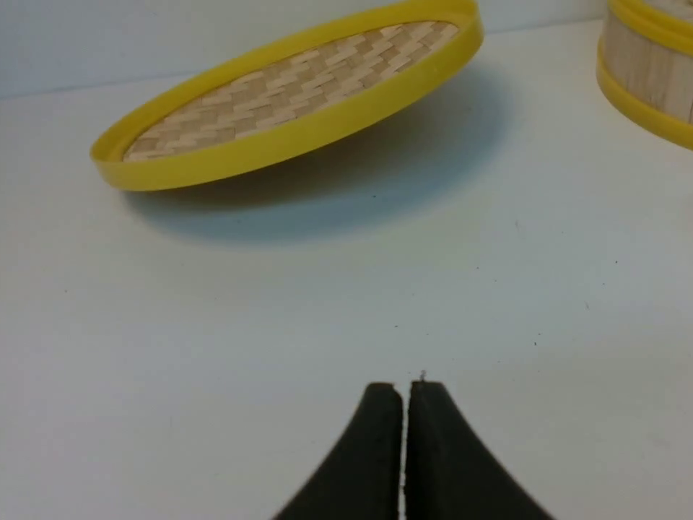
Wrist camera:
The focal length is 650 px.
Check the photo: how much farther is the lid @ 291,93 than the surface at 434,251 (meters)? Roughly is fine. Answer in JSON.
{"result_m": 0.14}
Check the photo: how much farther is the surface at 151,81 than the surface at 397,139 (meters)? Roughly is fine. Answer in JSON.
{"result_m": 0.13}
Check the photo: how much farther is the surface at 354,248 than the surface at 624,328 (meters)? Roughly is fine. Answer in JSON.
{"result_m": 0.07}
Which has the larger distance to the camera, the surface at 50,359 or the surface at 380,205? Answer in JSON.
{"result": "surface at 380,205"}
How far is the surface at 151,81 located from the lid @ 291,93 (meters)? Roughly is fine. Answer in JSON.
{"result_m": 0.16}
